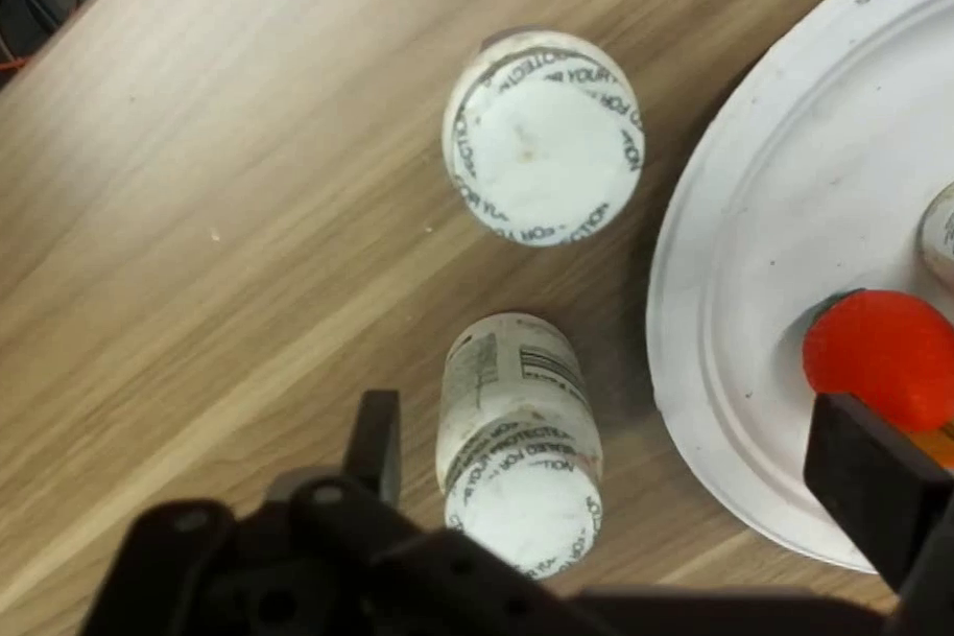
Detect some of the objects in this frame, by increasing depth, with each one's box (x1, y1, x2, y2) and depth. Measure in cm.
- white bottle: [442, 29, 645, 246], 15.5 cm
- white bottle: [436, 313, 602, 579], 18.4 cm

